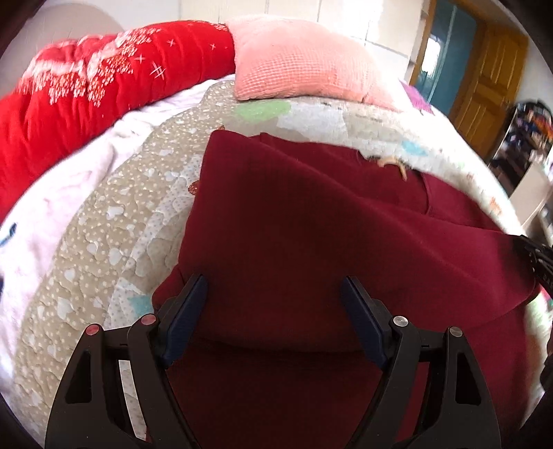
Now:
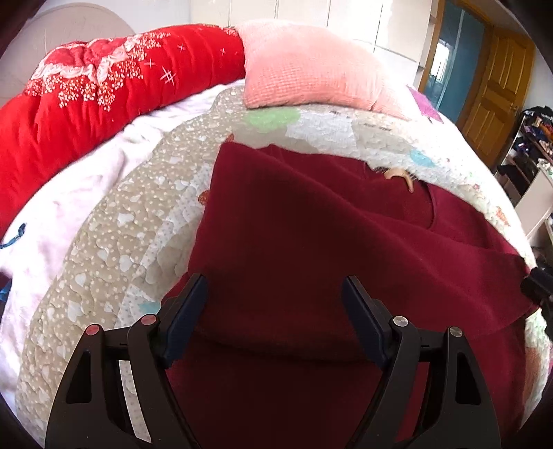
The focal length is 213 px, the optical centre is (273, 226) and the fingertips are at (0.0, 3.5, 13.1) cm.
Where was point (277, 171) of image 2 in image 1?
[271, 159]
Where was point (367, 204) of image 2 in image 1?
[363, 191]
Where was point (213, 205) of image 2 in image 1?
[205, 195]
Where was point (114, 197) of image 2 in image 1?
[103, 190]
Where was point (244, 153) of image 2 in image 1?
[236, 141]
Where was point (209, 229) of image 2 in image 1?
[202, 221]
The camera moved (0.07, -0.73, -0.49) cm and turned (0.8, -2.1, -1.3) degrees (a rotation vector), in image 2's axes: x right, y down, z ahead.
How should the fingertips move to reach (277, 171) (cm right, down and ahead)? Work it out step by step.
Same point in image 1: (271, 159)
Lens distortion: too large to triangulate
Depth ≈ 15.5 cm
Right of the camera = (x - centre x) · depth / focal length = (277 - 273) · 15.5 / 213 = 0.3 cm
Down from the camera = (y - centre y) · depth / focal length = (171 - 226) · 15.5 / 213 = -4.0 cm
From the fingertips = (right, down, depth) - fingertips = (0.3, -4.0, 15.5) - (0.0, 3.5, 13.1) = (0.3, -7.5, 2.4) cm
Is that point where the fingertips would close? no
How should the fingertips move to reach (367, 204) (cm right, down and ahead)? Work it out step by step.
Same point in image 1: (363, 191)
Lens distortion: small
Without the rotation = (363, 191) rotated by (-0.8, 2.1, 1.3) degrees = (373, 196)
Parallax in y = 196 - 204 = -8 px, too small to triangulate
Depth ≈ 18.3 cm
Right of the camera ≈ 8.7 cm
Down from the camera ≈ -2.0 cm
From the fingertips = (right, down, depth) - fingertips = (8.7, -2.0, 18.3) - (0.0, 3.5, 13.1) = (8.7, -5.5, 5.2) cm
Is that point where the fingertips would close? no
